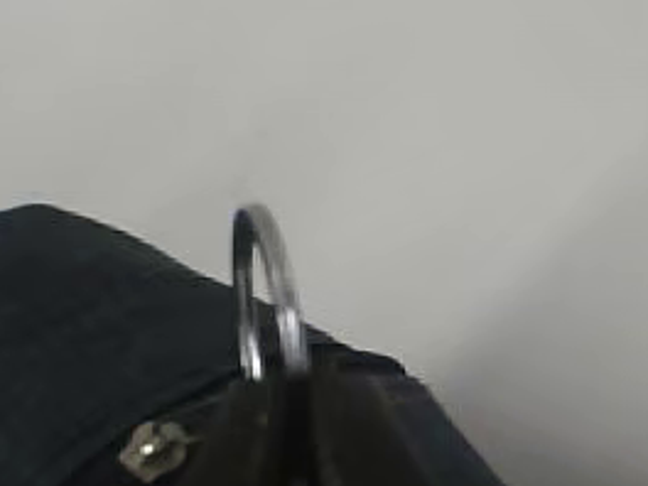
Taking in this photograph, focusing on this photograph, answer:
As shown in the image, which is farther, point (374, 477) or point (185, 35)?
point (185, 35)

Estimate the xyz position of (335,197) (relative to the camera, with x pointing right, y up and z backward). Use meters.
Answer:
(0.004, 0.016, -0.421)

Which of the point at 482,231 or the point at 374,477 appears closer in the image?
the point at 374,477

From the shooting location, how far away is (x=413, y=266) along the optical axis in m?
0.40

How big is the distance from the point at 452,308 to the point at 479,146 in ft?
0.21

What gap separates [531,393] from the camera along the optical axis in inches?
14.24

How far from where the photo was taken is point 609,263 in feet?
1.24

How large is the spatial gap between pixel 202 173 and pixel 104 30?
98 mm

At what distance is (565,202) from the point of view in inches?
15.55

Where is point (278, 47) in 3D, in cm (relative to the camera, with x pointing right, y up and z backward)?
(-1.8, 7.7, -46.9)

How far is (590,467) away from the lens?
1.131 feet

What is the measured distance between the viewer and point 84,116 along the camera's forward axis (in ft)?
1.56

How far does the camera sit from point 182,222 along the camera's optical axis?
0.43 meters

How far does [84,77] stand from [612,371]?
248mm

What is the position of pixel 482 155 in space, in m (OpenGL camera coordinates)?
(0.055, 0.030, -0.414)

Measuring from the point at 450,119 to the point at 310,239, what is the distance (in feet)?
0.22

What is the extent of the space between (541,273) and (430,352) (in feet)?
0.14

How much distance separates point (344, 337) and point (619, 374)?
0.09 m

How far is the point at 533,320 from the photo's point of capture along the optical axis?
374mm

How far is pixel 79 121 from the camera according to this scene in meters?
0.48
